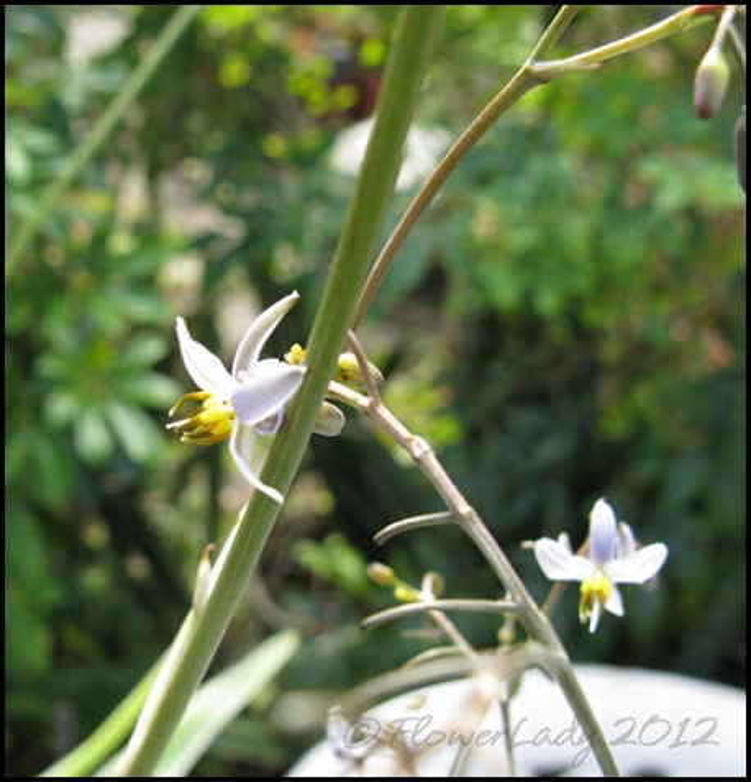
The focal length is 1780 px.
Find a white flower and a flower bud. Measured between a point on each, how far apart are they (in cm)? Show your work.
White flower: pixel (236, 392), depth ~ 18.1 cm
Flower bud: pixel (740, 148), depth ~ 18.2 cm
Gap in the image plane ~ 5.7 cm
Depth gap = 18.2 - 18.1 = 0.1 cm
Total distance = sqrt(gap in the image plane**2 + depth gap**2) = sqrt(5.7**2 + 0.1**2) = 5.7 cm
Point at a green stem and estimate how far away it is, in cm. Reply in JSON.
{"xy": [310, 392], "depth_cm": 17.1}
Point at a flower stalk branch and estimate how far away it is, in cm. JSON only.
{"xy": [489, 553], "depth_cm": 19.0}
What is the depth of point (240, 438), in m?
0.189
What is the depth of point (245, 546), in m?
0.174
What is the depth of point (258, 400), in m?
0.176
